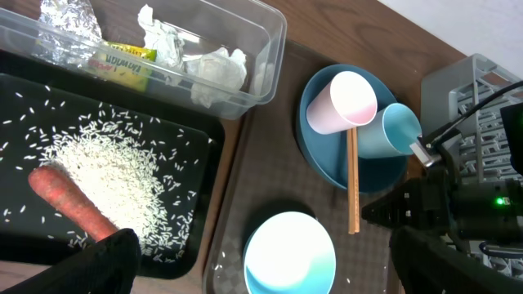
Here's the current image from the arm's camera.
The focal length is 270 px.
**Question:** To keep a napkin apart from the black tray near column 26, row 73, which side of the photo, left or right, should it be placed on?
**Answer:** right

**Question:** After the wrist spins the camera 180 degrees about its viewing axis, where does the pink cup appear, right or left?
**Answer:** left

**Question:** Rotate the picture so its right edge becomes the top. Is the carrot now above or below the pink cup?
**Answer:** below

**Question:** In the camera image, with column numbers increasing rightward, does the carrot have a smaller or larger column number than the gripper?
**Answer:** smaller

